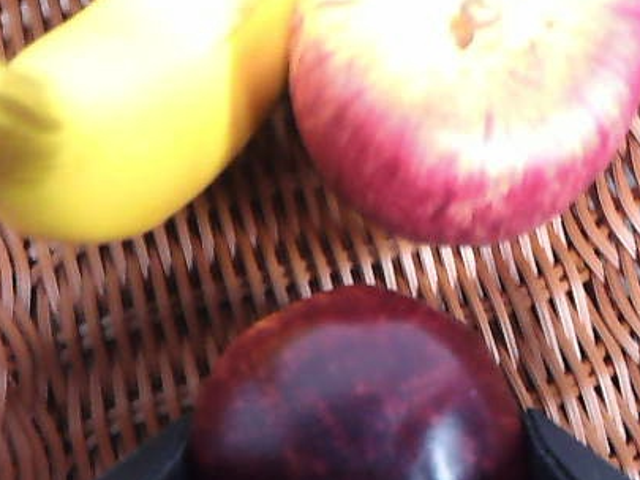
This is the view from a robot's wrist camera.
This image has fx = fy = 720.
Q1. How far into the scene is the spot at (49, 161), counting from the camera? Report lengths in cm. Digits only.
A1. 10.5

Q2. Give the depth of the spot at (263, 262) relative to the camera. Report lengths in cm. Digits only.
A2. 17.7

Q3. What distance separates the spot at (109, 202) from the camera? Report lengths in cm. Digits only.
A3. 12.4

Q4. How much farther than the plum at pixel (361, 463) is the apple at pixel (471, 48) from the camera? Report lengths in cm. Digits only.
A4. 2.2

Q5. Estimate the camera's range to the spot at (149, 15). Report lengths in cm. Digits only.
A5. 13.4

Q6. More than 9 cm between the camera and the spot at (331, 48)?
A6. yes

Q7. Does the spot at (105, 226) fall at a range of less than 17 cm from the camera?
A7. yes

